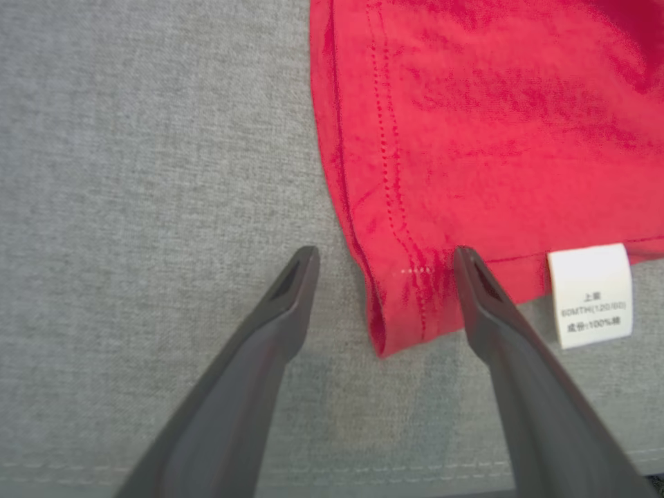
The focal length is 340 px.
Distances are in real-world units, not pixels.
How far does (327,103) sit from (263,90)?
20 millimetres

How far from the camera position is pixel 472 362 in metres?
0.107

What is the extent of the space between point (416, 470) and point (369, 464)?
1.6cm

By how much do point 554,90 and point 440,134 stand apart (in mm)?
48

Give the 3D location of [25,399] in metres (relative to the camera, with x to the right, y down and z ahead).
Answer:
(-0.083, 0.041, 0.099)

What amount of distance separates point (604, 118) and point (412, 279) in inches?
3.86

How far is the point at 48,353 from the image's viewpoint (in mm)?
99

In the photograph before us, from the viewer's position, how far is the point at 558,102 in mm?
112

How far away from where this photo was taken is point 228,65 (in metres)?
0.108

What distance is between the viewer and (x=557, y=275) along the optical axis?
0.101 m

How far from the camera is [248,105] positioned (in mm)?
107

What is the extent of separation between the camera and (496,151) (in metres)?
0.110

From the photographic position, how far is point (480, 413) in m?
0.108

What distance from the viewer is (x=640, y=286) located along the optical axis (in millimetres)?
111

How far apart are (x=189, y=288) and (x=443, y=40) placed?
0.113 m

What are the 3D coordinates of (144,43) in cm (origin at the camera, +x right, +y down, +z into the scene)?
(-5.7, -6.3, 10.7)

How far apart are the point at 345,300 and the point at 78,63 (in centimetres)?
10.5

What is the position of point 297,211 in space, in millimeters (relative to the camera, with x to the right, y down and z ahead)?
(-10, -11, 105)
